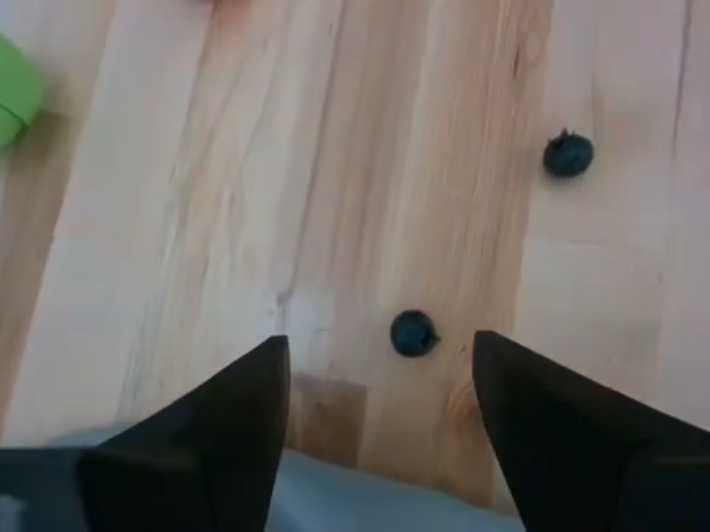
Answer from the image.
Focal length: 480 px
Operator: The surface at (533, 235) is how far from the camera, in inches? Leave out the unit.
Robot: 6.5
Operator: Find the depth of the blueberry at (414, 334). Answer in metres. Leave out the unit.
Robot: 0.156
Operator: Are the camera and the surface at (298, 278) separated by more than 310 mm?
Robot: Nope
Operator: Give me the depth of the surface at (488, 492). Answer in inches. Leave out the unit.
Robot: 6.0
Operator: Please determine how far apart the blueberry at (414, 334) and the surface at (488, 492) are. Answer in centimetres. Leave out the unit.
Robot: 5.5
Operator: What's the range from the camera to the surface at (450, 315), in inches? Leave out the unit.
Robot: 6.4
